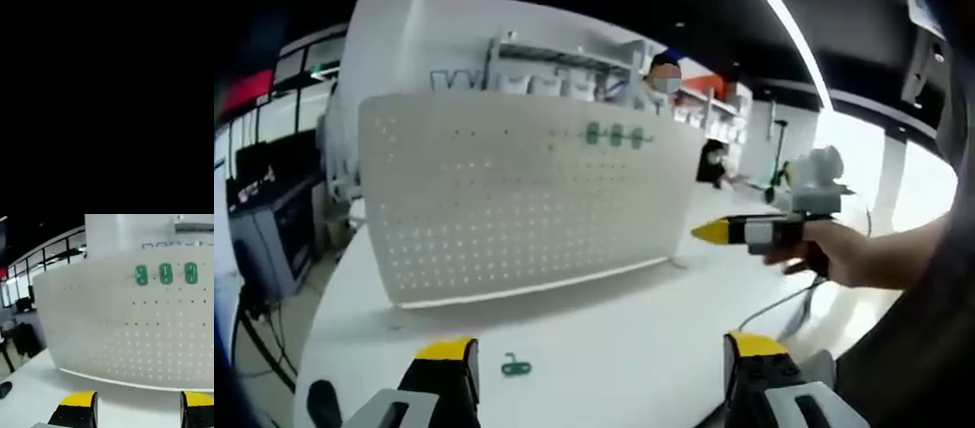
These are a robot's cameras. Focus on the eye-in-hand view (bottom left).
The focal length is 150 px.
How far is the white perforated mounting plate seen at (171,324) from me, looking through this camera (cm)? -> Approx. 30 cm.
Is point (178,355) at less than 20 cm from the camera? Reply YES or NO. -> NO.
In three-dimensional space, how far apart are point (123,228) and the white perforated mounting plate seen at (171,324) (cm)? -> Approx. 280 cm.
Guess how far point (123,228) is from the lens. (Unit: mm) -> Approx. 2459 mm.
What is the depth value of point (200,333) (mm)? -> Approx. 276 mm.
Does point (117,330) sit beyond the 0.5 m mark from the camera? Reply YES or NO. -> NO.
